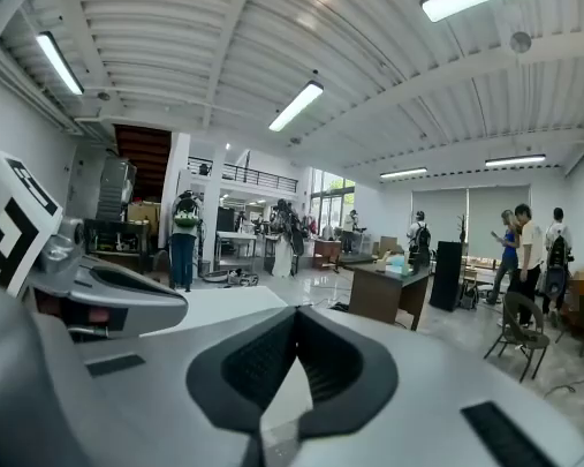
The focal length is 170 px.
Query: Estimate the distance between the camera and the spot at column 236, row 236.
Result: 10.4 feet
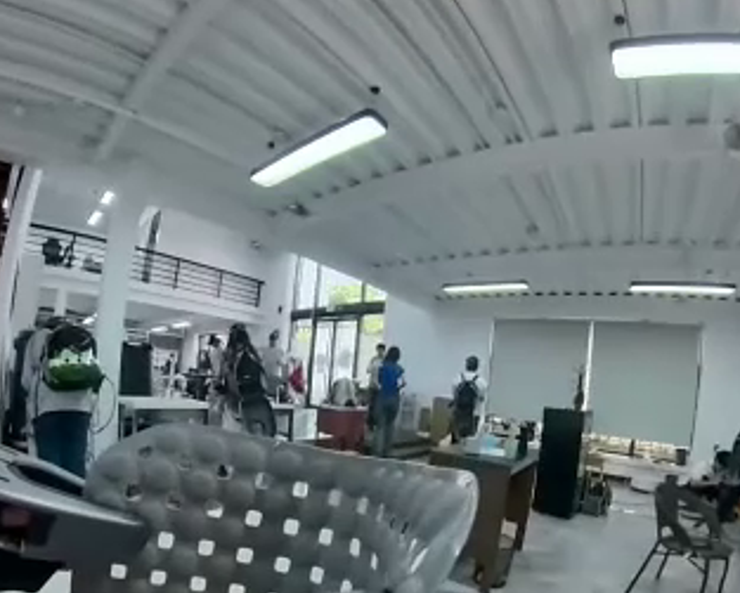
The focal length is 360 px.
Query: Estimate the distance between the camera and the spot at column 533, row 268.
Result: 14.5 feet
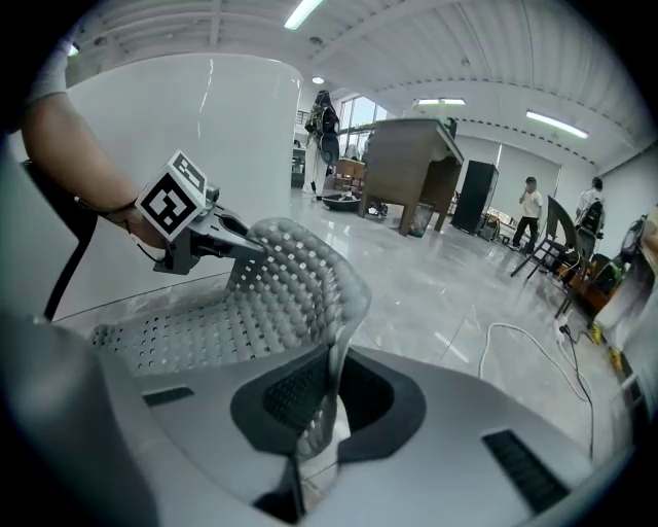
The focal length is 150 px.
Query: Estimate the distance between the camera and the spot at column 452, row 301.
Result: 1.4 feet
